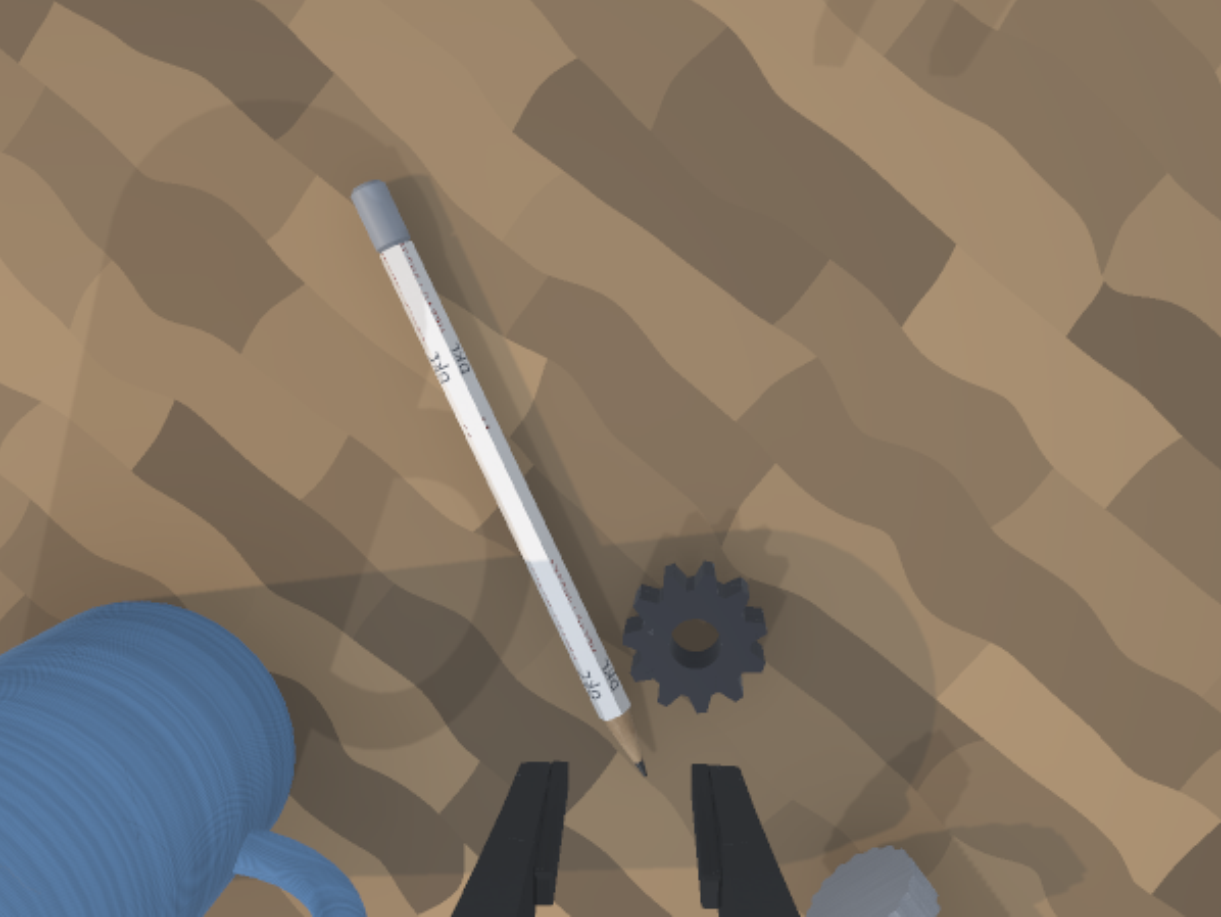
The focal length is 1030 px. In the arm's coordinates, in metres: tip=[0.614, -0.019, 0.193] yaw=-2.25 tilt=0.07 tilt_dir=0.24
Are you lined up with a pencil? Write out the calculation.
Pencil: pixel (497, 460)
Going straight down, the gripper lands at: (657, 580)
Gap right in the picture: about -0.036 m
Gap up in the picture: about 0.027 m
Picture right, in the arm's axes = (cos(yaw), sin(yaw)) = (cos(-2.25), sin(-2.25)) = (-0.628, -0.778)
Picture up, in the arm's axes = (-sin(yaw), cos(yaw)) = (0.778, -0.628)
Move = gap right * picture right + gap up * picture up = -0.036 * (-0.628, -0.778) + 0.027 * (0.778, -0.628) = (0.044, 0.011) m
Target = tip + move = (0.614, -0.019) + (0.044, 0.011) = (0.658, -0.008) m
Distance to move = sqrt(0.044^2 + 0.011^2) = 0.045 m
Lined up (within 0.02 m)? 0.045 >= 0.02, so no
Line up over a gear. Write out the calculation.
Gear: pixel (682, 662)
Going straight down, the gripper lands at: (657, 580)
Gap right in the picture: about 0.007 m
Gap up in the picture: about -0.016 m
Picture right, in the arm's axes = (cos(yaw), sin(yaw)) = (cos(-2.25), sin(-2.25)) = (-0.628, -0.778)
Picture up, in the arm's axes = (-sin(yaw), cos(yaw)) = (0.778, -0.628)
Move = gap right * picture right + gap up * picture up = 0.007 * (-0.628, -0.778) + (-0.016) * (0.778, -0.628) = (-0.017, 0.005) m
Target = tip + move = (0.614, -0.019) + (-0.017, 0.005) = (0.597, -0.014) m
Distance to move = sqrt((-0.017)^2 + 0.005^2) = 0.018 m
Lined up to begin with (within 0.02 m)? 0.018 < 0.02, so yes
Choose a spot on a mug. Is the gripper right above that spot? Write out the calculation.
Mug: pixel (143, 773)
Going straight down, the gripper lands at: (657, 580)
Gap right in the picture: about -0.094 m
Gap up in the picture: about -0.026 m
Picture right, in the arm's axes = (cos(yaw), sin(yaw)) = (cos(-2.25), sin(-2.25)) = (-0.628, -0.778)
Picture up, in the arm's axes = (-sin(yaw), cos(yaw)) = (0.778, -0.628)
Move = gap right * picture right + gap up * picture up = -0.094 * (-0.628, -0.778) + (-0.026) * (0.778, -0.628) = (0.039, 0.089) m
Target = tip + move = (0.614, -0.019) + (0.039, 0.089) = (0.653, 0.070) m
Distance to move = sqrt(0.039^2 + 0.089^2) = 0.097 m
Lined up (within 0.02 m)? 0.097 >= 0.02, so no
